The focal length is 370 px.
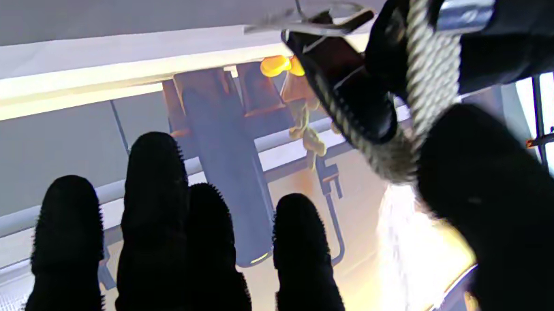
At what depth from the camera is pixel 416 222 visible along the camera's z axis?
0.726 metres

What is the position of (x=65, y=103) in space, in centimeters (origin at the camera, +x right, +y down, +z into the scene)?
(-21.7, -5.4, 35.8)

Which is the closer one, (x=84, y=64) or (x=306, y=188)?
(x=84, y=64)

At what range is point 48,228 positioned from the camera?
0.093 meters

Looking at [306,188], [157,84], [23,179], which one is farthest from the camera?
[306,188]

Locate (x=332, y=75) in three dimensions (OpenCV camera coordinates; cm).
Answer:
(2.2, -3.4, 16.7)

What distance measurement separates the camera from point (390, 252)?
2.182 feet

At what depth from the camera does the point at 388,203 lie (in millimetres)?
684

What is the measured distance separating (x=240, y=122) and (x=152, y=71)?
0.129 m

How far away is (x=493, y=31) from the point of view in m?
0.127

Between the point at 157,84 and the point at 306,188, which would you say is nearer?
the point at 157,84

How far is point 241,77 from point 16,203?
312 mm

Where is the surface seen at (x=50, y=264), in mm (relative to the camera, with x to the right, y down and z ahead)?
(-62, 29, 91)

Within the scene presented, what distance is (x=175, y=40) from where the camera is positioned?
1.479 feet

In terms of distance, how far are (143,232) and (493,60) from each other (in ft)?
0.491

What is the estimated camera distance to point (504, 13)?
0.122 metres

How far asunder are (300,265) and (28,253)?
0.310 metres

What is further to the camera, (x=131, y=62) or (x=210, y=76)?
(x=210, y=76)

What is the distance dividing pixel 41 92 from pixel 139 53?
0.118 m

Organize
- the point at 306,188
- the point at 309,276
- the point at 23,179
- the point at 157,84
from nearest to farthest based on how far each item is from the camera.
the point at 309,276 < the point at 23,179 < the point at 157,84 < the point at 306,188

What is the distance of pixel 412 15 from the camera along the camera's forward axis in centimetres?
12.8

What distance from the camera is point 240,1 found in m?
0.529
